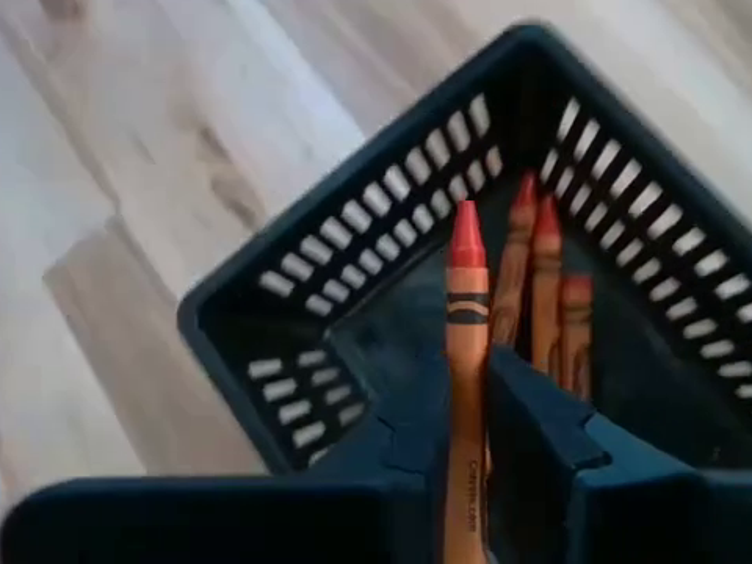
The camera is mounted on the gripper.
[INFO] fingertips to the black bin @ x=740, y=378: 3.1 inches
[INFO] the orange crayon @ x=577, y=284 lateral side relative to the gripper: right
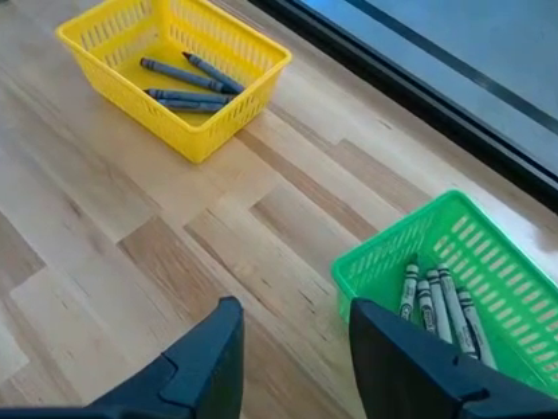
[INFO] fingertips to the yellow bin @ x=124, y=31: 14.0 inches
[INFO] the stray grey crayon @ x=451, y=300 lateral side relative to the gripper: right
